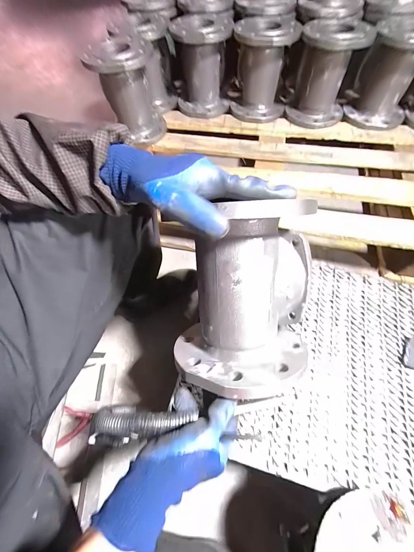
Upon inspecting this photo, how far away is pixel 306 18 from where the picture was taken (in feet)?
1.97

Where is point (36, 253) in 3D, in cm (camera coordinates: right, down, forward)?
(-22.0, -2.9, 30.6)

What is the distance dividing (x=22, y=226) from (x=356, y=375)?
0.56 meters

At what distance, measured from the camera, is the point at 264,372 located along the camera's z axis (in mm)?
289

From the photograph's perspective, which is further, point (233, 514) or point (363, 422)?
point (233, 514)

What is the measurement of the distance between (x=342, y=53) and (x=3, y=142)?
0.83m

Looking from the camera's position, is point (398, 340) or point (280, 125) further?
point (280, 125)

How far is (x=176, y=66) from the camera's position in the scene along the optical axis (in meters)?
0.85

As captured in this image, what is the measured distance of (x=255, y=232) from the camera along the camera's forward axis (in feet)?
0.89

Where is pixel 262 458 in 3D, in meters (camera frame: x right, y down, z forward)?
(0.083, 0.275, 0.358)

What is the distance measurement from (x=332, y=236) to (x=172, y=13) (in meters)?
0.81

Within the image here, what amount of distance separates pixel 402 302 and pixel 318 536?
40.8 cm

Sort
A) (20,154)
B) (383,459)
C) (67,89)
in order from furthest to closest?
(67,89), (383,459), (20,154)

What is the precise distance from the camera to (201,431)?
0.25 meters

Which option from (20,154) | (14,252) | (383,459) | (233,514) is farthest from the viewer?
(233,514)

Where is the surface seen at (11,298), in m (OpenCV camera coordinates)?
(-0.246, 0.028, 0.300)

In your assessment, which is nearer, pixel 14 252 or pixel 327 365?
pixel 14 252

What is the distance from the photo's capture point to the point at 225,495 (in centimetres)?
50.0

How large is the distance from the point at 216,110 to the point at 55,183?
2.489 ft

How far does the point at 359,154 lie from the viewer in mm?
698

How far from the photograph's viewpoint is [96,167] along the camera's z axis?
0.766ft

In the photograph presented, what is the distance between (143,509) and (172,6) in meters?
1.14

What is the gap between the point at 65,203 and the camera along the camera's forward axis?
0.891 ft
